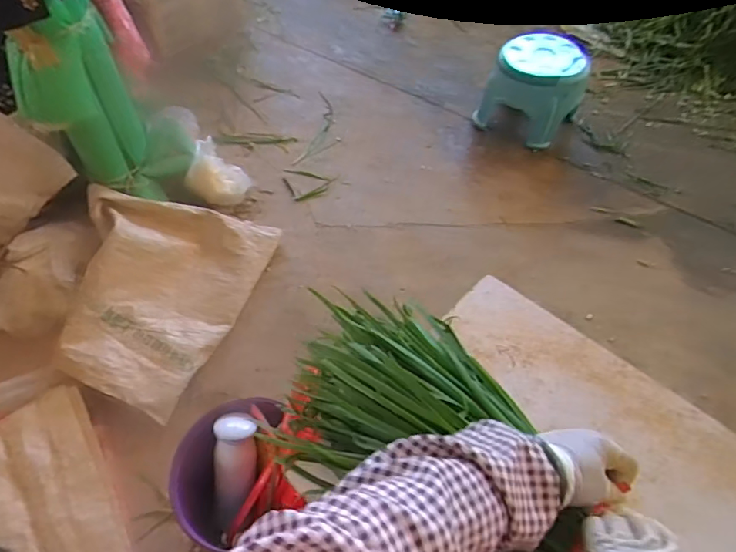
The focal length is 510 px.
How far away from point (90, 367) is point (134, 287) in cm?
17.8

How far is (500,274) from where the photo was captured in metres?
1.134

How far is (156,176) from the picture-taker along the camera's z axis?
118.7cm

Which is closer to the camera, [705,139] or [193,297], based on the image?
[193,297]

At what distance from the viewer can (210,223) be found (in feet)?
3.645

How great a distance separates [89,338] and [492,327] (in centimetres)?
74.7

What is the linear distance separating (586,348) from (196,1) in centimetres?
161.0

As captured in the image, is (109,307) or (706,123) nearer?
(109,307)

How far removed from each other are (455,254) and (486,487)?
805 mm

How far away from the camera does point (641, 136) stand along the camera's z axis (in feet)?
4.495

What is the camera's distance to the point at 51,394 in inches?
35.68

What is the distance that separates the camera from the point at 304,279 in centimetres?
115.2

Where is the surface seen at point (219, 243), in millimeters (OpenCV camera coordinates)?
(-333, -73, 1110)

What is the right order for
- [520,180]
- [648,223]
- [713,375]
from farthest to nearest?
[520,180]
[648,223]
[713,375]

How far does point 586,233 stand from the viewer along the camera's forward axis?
1211 mm

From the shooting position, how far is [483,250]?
115.4 centimetres

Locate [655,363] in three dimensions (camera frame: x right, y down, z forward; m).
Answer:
(0.540, 0.165, 0.999)

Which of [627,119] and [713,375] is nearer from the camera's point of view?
[713,375]

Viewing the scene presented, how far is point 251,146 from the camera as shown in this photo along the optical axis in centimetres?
141.6

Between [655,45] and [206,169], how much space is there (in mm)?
1325

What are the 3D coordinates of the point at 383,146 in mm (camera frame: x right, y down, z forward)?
(40, -358, 1405)

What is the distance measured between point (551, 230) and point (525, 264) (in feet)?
0.390

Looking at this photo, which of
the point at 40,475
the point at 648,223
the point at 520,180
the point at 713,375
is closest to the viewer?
the point at 40,475
